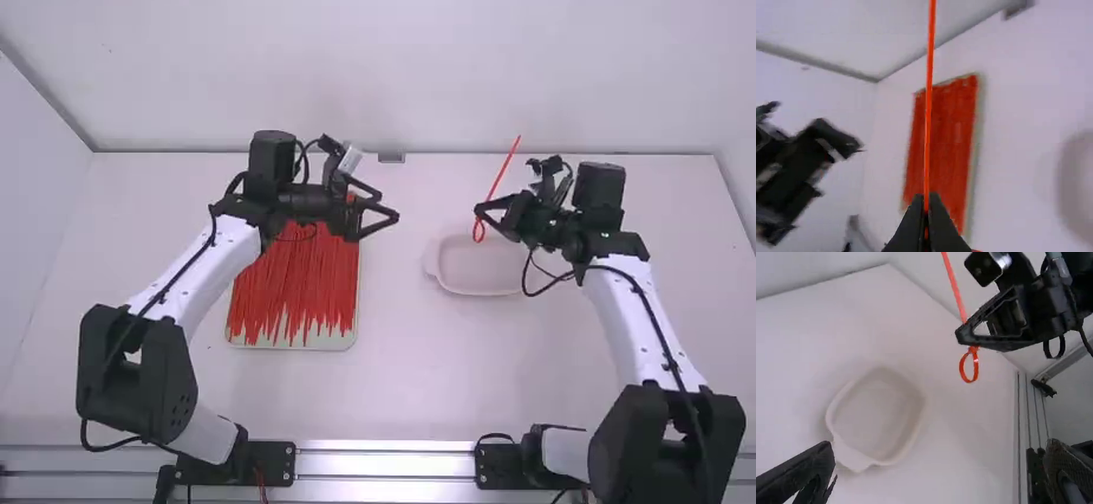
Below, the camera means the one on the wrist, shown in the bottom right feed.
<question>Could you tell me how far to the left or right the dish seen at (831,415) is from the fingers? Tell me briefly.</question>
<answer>Estimate: 0.160m left.</answer>
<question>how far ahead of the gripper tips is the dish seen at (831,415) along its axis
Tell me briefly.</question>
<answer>0.190m from the fingertips.</answer>
